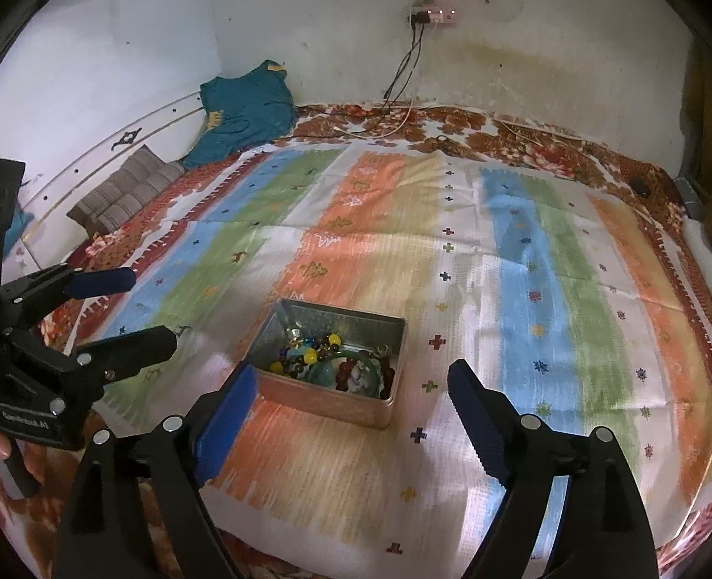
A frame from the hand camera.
Q: I'd like the distance from the camera to pixel (397,293). Give it in mm. Number only.
A: 378
Q: Let me know the depth of pixel (425,75). Give it in mm. Number only.
A: 802
Q: So which is further, pixel (446,387) or pixel (317,524)?
A: pixel (446,387)
Q: How far away does pixel (256,276) sit from the point where this was shot (mm)? Number only.
A: 406
Q: Camera distance of pixel (176,393) (mm)? Number only.
A: 270
Q: Estimate how far from the lens pixel (592,239) is. Give it in mm. Number only.
A: 438
Q: Kindly provide the distance between pixel (317,524) and pixel (425,75). Give it in mm. Number only.
A: 1200
Q: distance from pixel (446,387) to pixel (592,239) (mm)? Number only.
A: 488
